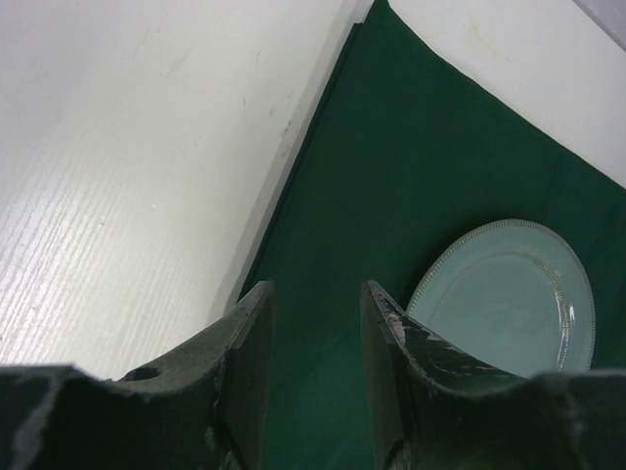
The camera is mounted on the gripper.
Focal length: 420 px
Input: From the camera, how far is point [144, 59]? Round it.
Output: 26cm.
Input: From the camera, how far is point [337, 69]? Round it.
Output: 30cm.
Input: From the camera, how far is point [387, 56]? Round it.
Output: 31cm.
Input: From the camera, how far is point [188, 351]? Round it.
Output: 9cm.
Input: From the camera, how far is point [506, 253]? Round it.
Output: 36cm.
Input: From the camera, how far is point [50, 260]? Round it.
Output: 25cm.
